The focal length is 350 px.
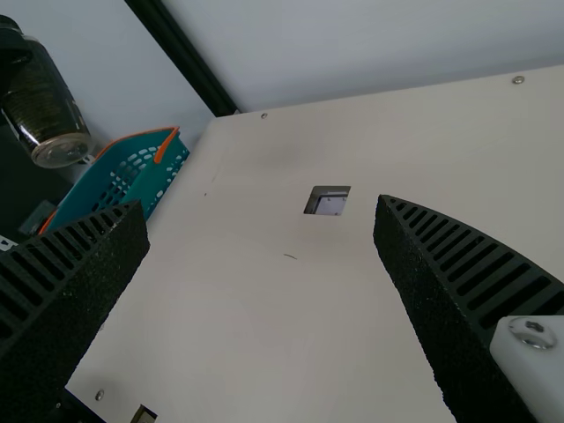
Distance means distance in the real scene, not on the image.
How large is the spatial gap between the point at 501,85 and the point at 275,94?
1.406 ft

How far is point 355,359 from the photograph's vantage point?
359 millimetres

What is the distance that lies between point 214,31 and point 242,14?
0.081 metres

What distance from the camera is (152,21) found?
0.653m

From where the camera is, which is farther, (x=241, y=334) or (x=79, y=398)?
(x=79, y=398)

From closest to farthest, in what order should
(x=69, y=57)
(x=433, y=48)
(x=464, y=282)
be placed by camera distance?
(x=464, y=282)
(x=433, y=48)
(x=69, y=57)

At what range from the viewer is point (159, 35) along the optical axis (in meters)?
0.673

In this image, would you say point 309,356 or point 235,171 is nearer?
point 309,356

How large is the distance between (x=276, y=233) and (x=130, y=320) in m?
0.281

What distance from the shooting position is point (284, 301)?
1.442 ft

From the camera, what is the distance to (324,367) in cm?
36.8

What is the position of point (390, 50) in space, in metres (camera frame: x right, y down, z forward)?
(0.178, -0.264, 0.564)

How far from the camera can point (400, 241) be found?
0.100 metres

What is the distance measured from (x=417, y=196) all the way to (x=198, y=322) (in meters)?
0.340

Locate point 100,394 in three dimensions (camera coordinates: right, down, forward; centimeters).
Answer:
(-26.5, 26.6, 49.6)

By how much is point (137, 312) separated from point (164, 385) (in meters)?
0.150

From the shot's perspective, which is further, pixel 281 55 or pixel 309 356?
pixel 281 55

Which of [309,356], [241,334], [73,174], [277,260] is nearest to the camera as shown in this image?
[309,356]

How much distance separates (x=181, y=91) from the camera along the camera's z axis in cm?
86.5

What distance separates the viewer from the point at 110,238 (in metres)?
0.096

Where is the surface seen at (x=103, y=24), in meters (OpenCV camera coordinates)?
(-0.403, -0.420, 0.769)

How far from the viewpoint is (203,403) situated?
41.1 centimetres

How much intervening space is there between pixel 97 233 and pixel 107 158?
2.894ft
